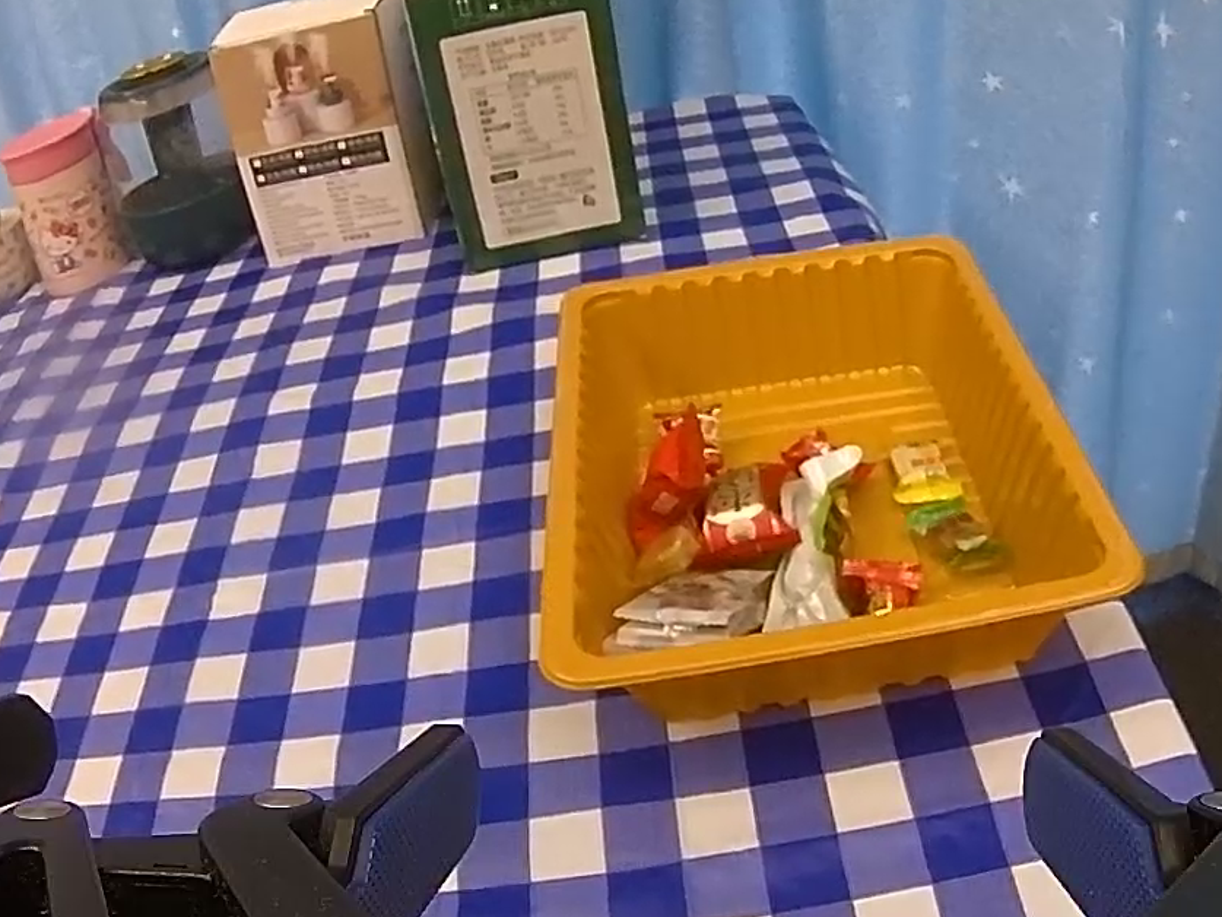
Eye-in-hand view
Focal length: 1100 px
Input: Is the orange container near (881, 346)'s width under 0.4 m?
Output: Yes
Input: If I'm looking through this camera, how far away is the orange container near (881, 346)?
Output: 0.580 m
